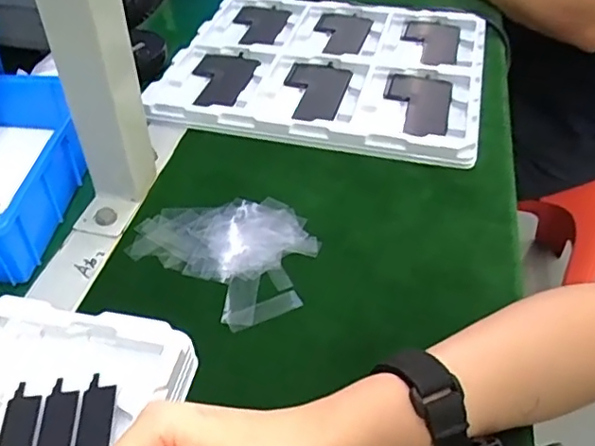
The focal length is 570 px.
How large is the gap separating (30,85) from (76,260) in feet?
0.594

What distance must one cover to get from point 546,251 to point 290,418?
130.9cm

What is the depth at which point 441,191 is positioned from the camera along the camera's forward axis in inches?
18.79

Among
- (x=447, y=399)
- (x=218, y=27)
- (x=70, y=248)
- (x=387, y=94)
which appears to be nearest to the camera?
(x=447, y=399)

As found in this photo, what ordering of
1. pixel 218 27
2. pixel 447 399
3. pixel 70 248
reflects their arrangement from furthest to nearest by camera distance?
pixel 218 27
pixel 70 248
pixel 447 399

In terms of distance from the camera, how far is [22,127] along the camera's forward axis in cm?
51.9

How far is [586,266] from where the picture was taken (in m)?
1.252

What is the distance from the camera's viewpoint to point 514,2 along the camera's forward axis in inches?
26.64

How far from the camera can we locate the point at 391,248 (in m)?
0.426

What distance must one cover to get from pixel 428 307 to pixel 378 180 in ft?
0.445

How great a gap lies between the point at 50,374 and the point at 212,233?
16.3cm

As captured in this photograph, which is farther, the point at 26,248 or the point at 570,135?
the point at 570,135

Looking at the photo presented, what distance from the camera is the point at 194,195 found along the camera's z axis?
48.7 cm

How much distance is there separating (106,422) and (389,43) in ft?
1.658

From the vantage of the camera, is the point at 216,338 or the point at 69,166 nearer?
the point at 216,338

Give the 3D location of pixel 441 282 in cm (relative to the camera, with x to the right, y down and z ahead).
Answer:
(10.1, 4.2, 40.5)

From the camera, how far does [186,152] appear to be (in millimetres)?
532

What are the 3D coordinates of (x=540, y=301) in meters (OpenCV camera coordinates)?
(0.140, 0.046, 0.333)

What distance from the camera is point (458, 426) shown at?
268 millimetres

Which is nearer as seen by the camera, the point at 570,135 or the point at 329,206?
the point at 329,206

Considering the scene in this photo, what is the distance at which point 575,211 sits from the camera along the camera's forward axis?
43.52 inches

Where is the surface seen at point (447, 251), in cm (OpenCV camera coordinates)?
(11.1, 2.2, 42.5)
